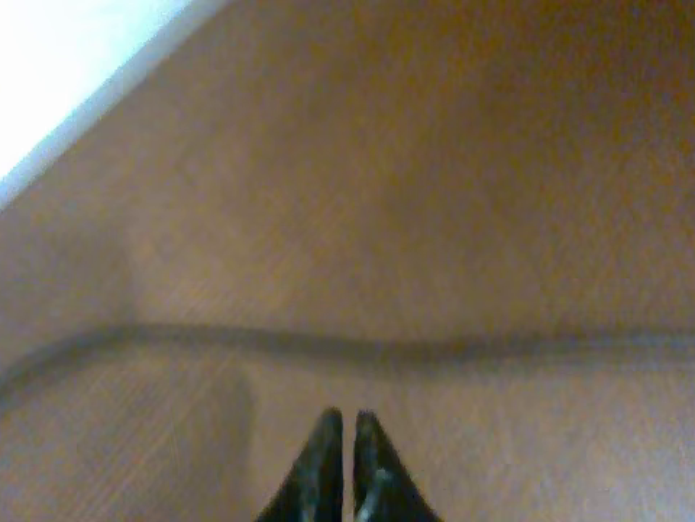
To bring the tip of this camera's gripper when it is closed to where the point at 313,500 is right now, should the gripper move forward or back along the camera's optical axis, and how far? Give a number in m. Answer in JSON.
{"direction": "back", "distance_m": 0.036}

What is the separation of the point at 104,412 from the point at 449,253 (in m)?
0.133

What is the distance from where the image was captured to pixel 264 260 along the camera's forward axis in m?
0.177

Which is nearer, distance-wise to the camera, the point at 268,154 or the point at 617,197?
the point at 617,197

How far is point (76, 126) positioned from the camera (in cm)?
22.1

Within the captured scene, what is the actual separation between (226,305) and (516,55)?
0.510 ft

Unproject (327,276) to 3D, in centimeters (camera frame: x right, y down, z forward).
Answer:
(-0.7, 0.5, 17.0)

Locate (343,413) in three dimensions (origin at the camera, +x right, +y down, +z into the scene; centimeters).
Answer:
(-0.1, 4.9, 15.0)

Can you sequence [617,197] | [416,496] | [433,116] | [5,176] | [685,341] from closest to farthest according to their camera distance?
1. [416,496]
2. [685,341]
3. [617,197]
4. [433,116]
5. [5,176]

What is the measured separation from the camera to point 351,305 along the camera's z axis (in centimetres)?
16.4

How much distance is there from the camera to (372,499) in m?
0.059

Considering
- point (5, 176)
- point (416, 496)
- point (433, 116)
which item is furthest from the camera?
point (5, 176)

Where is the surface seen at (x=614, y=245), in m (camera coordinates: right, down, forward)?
(0.090, -0.005, 0.157)

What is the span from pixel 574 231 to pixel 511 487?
86 millimetres

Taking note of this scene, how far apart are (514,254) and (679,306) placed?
52 mm

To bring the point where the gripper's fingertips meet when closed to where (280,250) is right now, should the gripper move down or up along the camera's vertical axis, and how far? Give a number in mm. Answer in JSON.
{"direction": "up", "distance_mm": 39}

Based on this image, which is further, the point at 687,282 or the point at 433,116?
the point at 433,116

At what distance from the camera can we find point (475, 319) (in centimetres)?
15.5

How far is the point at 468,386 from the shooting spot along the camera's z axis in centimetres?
14.7

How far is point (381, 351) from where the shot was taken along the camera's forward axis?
15.6 centimetres

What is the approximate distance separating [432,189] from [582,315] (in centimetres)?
6.8

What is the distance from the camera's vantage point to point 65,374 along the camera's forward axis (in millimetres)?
172

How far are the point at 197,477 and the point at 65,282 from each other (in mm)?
96

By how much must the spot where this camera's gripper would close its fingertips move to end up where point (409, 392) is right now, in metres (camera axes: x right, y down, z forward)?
(0.019, 0.007, 0.055)

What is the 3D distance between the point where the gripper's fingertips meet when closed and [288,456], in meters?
0.062

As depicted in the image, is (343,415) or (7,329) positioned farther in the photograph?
(7,329)

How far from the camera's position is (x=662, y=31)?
188mm
